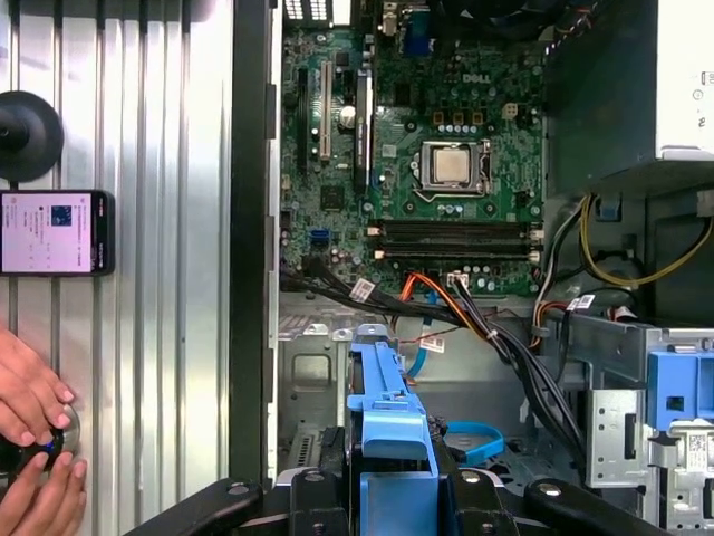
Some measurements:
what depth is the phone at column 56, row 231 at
403 mm
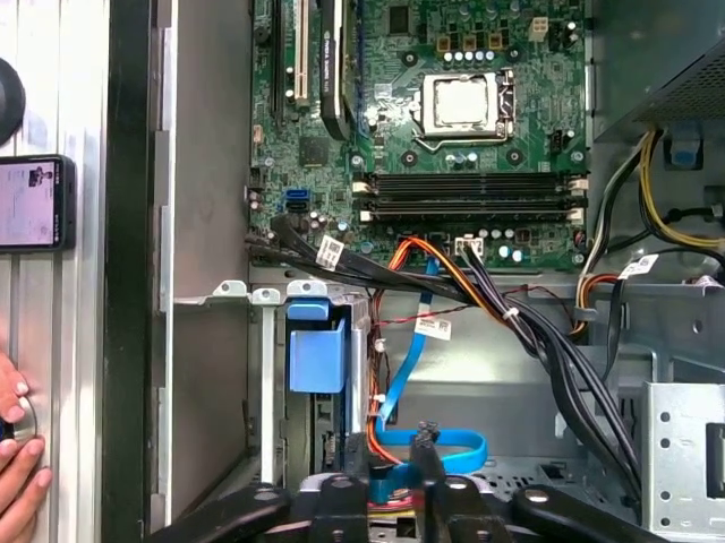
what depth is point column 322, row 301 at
192 mm
